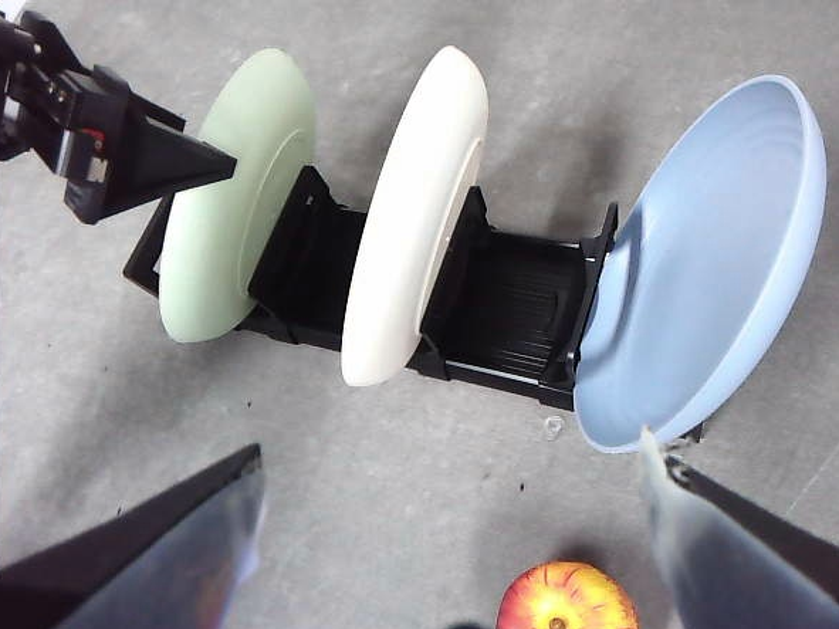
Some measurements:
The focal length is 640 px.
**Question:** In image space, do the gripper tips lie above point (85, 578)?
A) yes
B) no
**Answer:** A

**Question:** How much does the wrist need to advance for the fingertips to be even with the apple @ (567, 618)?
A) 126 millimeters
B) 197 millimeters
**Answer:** A

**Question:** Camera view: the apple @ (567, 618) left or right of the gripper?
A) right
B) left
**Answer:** A

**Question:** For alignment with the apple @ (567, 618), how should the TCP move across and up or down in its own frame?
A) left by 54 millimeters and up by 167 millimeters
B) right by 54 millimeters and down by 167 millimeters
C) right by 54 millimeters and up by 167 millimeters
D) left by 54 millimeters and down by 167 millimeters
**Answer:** B

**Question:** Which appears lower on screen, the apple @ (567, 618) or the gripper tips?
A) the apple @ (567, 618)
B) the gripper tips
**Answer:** A

